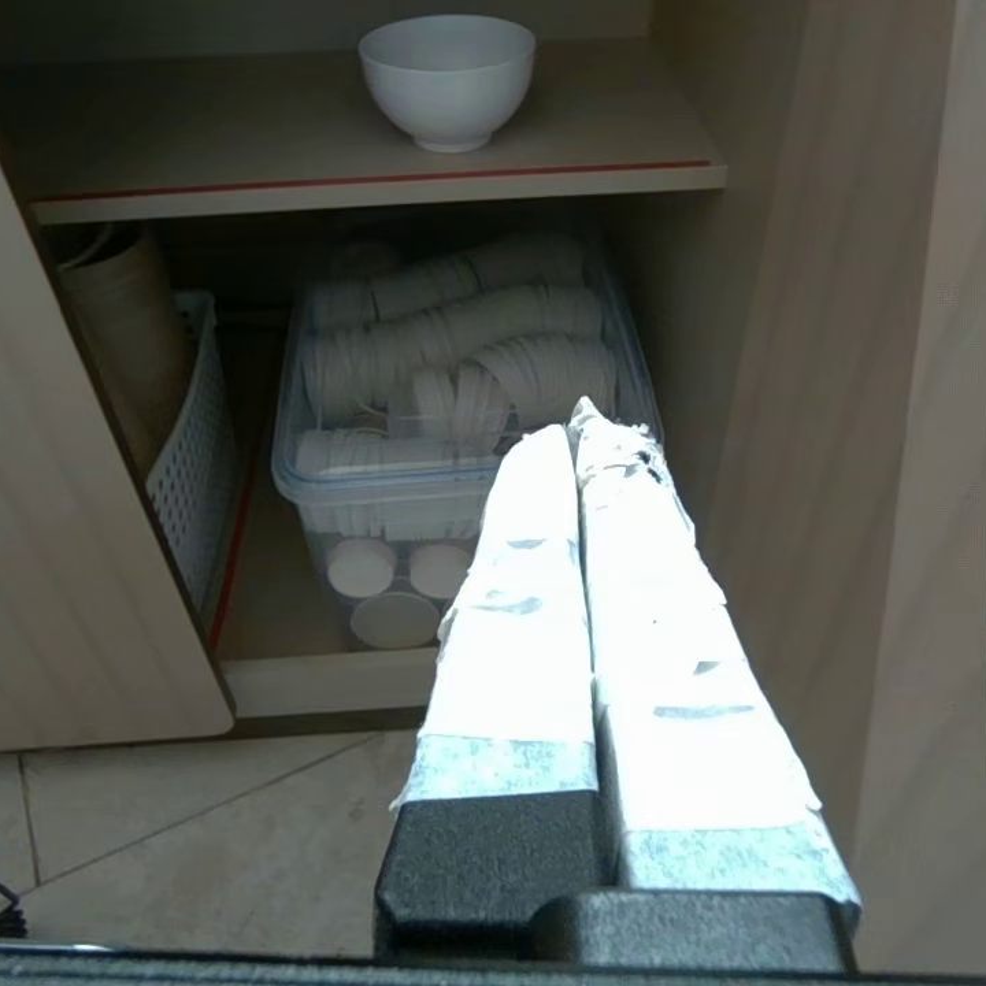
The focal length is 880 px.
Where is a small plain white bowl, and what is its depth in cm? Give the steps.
Pixel: (427, 45)
Edge pixels: (367, 84), (529, 84)
Span in the image = 529 - 367 = 162 px
Real span ~ 10.3 cm
Depth = focal length * real span / span in the image = 880 * 10.3 / 162 = 56.0 cm
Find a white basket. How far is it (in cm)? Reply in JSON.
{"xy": [191, 484], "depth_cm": 78.9}
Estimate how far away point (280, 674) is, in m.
0.78
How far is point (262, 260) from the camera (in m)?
1.01
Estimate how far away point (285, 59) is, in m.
0.74
